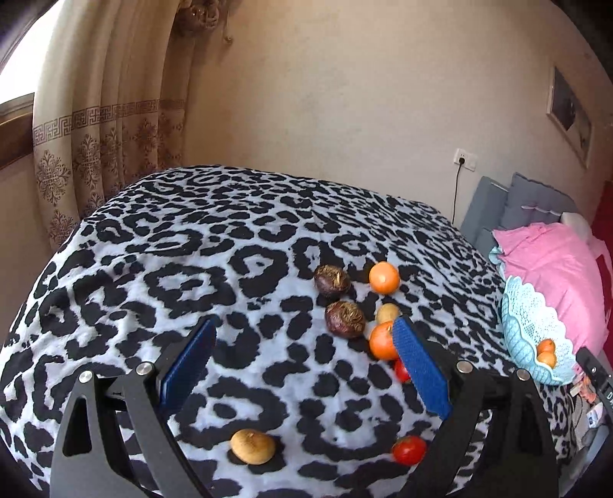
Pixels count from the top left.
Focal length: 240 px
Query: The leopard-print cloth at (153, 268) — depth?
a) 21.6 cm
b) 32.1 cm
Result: a)
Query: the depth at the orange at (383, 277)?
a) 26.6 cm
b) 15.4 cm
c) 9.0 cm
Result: a)
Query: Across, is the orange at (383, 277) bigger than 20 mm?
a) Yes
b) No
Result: a)
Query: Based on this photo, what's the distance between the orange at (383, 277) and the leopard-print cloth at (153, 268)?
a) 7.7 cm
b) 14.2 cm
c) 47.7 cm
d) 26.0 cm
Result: d)
